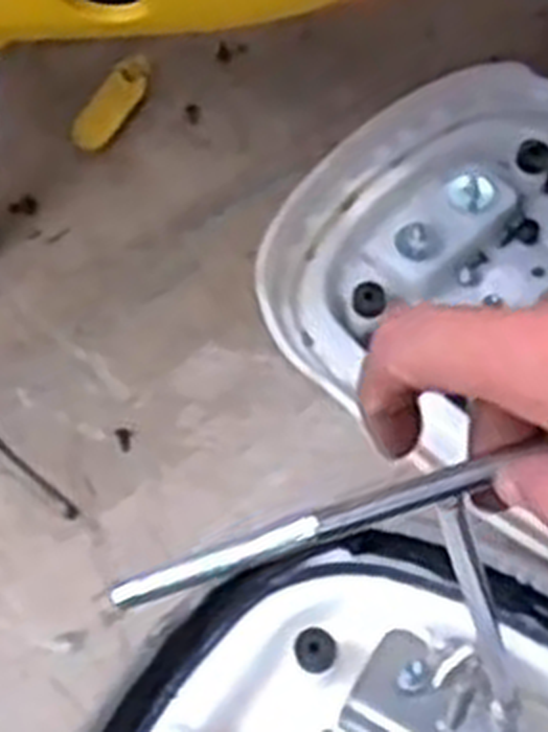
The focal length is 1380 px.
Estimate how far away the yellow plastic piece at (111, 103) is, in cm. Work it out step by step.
Endpoints: (147, 58), (78, 148)
Real size: about 7.3 cm
Size in pixels = sqrt((147 - 78)^2 + (148 - 58)^2) = 113 px
Depth = focal length * real size / size in pixels = 1380 * 7.3 / 113 = 89.2 cm
